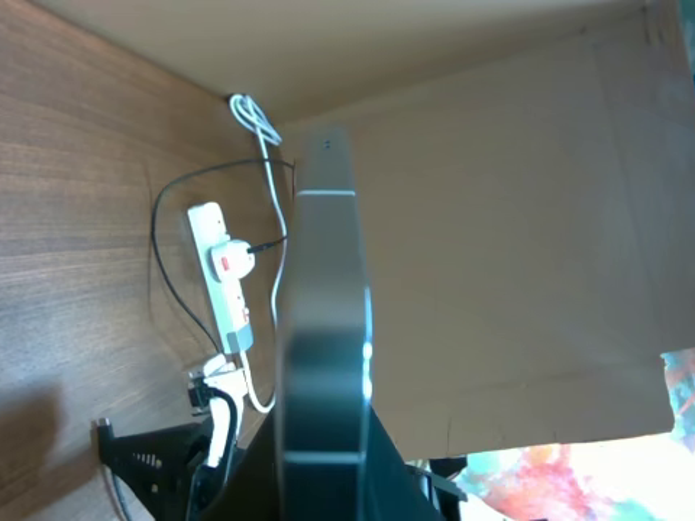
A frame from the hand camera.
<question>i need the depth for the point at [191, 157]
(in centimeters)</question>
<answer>The depth is 64.2 centimeters.</answer>
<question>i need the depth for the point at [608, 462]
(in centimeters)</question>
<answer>The depth is 226.6 centimeters.</answer>
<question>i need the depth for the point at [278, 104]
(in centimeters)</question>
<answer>The depth is 88.7 centimeters.</answer>
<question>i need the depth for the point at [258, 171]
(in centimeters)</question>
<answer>The depth is 87.3 centimeters.</answer>
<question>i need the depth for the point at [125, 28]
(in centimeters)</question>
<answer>The depth is 51.3 centimeters.</answer>
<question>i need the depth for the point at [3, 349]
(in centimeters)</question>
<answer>The depth is 32.2 centimeters.</answer>
